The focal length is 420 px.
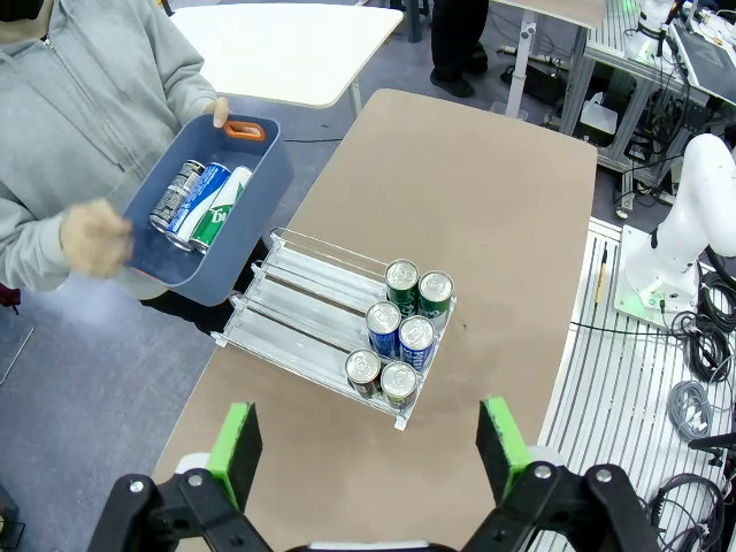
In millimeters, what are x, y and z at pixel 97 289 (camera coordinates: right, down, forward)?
(-1480, 54, 1903)

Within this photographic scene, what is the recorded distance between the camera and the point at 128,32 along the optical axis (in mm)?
527

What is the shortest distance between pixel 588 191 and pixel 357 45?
0.834m

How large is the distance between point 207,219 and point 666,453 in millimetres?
1010

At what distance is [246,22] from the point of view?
1335 mm

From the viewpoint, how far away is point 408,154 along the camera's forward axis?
913 millimetres

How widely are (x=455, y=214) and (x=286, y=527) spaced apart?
66.9 cm

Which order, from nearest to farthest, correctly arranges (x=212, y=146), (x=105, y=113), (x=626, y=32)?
1. (x=105, y=113)
2. (x=212, y=146)
3. (x=626, y=32)

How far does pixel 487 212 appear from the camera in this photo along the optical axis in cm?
82.5

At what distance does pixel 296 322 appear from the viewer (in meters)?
0.745

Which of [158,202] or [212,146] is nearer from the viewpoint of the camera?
[158,202]

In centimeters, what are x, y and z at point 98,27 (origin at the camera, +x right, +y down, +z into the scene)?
(-43.4, -40.3, 46.7)

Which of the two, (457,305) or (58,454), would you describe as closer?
(457,305)

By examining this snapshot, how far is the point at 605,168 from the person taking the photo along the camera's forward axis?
6.462 feet

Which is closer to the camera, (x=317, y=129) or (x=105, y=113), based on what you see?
(x=105, y=113)

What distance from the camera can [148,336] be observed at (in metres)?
1.748

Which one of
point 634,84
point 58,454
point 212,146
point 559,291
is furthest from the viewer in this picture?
point 634,84

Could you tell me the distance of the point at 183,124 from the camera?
681 millimetres

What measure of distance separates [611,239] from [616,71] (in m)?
1.435

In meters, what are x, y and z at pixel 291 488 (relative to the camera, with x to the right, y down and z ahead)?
(-0.130, 0.345, 0.616)

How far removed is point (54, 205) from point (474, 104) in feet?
7.469

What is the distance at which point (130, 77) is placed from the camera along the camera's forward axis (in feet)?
1.793

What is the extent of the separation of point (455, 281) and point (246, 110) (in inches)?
85.60
